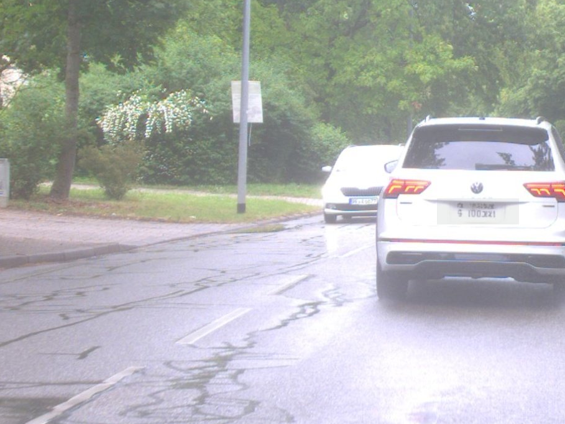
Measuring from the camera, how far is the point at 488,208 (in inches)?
693

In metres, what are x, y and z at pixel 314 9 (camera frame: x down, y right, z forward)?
(-6.92, 1.08, 72.93)

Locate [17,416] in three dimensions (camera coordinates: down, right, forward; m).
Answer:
(1.04, -1.36, 11.02)

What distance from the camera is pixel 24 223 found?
3206 centimetres

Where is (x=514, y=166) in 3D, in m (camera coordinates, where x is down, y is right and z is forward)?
(-0.38, 1.92, 17.56)

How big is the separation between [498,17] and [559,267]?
188 ft

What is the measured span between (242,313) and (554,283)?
8.83ft

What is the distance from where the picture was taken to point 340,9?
69296 mm

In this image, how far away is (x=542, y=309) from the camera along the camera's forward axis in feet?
57.3

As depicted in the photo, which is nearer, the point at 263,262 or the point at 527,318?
the point at 527,318

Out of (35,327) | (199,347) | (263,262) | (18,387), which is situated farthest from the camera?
(263,262)

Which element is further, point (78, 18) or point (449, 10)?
point (449, 10)

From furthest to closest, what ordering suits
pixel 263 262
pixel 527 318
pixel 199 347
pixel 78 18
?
pixel 78 18
pixel 263 262
pixel 527 318
pixel 199 347

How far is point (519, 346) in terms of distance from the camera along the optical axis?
1487cm

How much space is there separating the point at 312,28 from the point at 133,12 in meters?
31.0

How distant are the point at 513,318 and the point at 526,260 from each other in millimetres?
577

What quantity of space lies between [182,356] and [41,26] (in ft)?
95.9

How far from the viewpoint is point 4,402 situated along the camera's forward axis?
11.4m

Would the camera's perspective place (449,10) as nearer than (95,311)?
No

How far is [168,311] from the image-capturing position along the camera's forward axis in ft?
56.6

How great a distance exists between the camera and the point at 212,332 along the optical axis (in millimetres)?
15568

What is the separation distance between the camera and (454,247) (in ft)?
57.7

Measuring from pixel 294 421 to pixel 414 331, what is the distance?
16.6 feet
